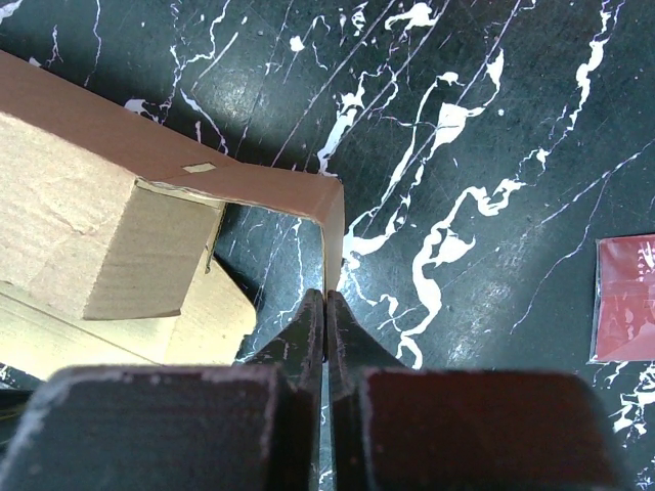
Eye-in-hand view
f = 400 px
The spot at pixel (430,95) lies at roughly 18.4 centimetres from the camera.
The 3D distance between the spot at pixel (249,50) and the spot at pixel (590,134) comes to 16.2 centimetres.
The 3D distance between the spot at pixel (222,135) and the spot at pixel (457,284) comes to 14.4 centimetres.
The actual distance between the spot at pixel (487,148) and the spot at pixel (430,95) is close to 3.7 centimetres.
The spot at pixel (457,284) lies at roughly 21.1 centimetres from the camera.
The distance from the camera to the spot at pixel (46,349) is 22.9 centimetres.
